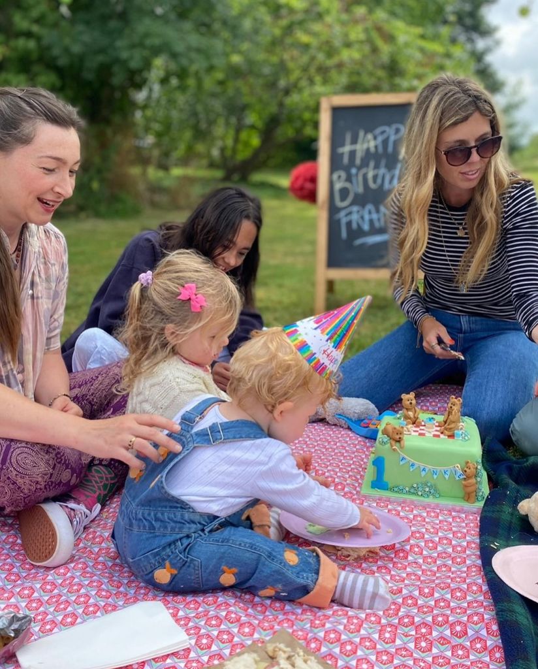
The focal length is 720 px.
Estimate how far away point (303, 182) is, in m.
5.402
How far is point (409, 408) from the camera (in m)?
2.428
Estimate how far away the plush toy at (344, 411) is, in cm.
296.9
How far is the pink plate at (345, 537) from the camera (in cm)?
198.0
